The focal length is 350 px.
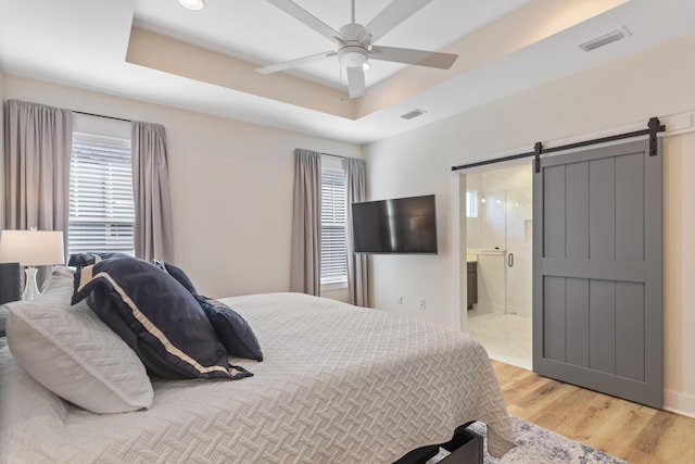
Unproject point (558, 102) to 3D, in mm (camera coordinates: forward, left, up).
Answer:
(3135, -1903, 1165)

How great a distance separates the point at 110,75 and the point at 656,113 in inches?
173

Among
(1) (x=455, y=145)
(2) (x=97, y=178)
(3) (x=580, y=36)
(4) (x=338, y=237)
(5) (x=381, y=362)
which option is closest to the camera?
(5) (x=381, y=362)

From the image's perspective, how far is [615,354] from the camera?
2.79 m

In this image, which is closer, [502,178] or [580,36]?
[580,36]

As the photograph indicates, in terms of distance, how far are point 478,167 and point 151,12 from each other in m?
3.29

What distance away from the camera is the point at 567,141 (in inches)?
122

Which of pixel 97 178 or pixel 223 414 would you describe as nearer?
pixel 223 414

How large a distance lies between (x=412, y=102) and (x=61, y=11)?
2.85 metres

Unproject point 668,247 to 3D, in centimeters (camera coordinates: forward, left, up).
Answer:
(257, -237, -11)

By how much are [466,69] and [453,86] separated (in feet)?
0.94

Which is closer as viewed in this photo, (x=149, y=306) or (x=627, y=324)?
(x=149, y=306)

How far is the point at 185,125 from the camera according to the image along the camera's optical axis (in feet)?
12.3

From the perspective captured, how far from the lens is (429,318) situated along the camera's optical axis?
4.39 metres

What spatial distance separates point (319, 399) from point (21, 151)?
11.0ft

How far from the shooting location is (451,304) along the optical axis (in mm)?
4129

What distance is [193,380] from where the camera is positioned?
1.22 m

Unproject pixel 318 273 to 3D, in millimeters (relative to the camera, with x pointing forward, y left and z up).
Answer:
(4586, 379, -544)

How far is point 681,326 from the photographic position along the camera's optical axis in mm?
2520

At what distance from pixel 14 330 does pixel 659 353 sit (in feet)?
12.0

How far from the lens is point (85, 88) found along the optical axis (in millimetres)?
3205

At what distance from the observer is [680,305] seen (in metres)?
2.52

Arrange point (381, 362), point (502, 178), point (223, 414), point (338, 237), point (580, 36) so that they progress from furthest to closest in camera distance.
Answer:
point (502, 178) → point (338, 237) → point (580, 36) → point (381, 362) → point (223, 414)
